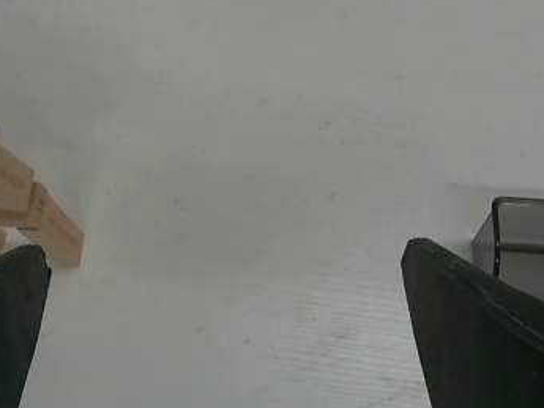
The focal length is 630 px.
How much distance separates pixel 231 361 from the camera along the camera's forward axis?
1.315 feet

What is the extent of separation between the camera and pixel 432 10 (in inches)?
19.68

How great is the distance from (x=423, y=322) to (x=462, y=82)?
375 mm

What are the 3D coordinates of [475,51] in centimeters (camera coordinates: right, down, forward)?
(15.8, -11.9, 48.4)

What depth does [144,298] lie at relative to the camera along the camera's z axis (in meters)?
0.419

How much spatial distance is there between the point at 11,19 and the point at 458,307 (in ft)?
1.664

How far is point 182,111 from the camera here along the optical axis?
1.553 ft

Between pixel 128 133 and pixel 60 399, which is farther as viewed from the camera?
pixel 128 133

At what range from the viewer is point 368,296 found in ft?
1.359

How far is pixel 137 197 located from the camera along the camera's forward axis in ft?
1.467

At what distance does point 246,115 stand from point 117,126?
0.099 m

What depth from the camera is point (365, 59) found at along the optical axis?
1.593 ft

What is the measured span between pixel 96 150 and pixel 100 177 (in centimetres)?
2.3

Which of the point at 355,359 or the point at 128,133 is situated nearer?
the point at 355,359

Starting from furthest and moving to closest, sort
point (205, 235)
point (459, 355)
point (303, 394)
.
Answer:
point (205, 235) → point (303, 394) → point (459, 355)

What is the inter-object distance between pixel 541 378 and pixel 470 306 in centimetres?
2.5

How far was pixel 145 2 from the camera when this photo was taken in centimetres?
51.6

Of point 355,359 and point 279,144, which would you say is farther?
point 279,144

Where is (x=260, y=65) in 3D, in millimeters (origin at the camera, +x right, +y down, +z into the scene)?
(-9, -109, 486)

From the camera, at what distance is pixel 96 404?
0.394 m

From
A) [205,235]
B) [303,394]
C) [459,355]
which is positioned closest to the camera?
[459,355]

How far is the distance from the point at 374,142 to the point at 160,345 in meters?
0.207

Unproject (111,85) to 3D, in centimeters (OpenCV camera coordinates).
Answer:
(-12.7, -9.4, 48.5)
